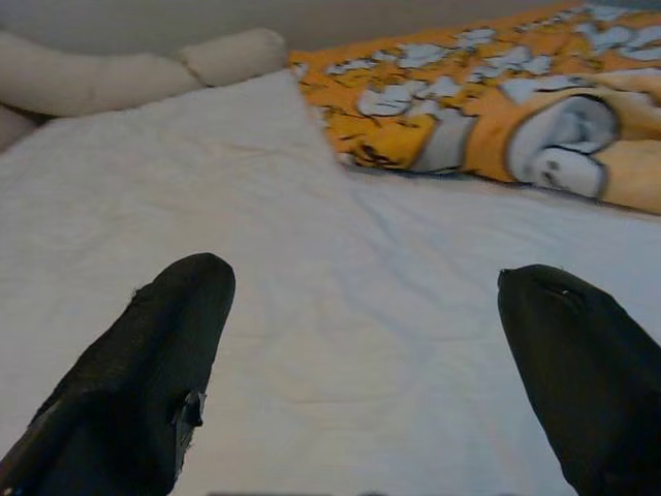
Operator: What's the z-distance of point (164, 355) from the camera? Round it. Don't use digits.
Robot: Six centimetres
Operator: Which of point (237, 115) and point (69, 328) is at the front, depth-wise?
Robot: Point (69, 328)
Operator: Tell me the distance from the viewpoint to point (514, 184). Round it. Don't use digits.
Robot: Forty-seven centimetres
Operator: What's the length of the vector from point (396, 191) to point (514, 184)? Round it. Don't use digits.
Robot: Thirteen centimetres
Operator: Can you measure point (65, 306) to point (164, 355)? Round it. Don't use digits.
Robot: Forty-six centimetres
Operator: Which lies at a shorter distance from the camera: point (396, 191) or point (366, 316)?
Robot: Point (366, 316)
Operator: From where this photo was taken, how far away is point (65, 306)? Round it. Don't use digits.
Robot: Forty-five centimetres
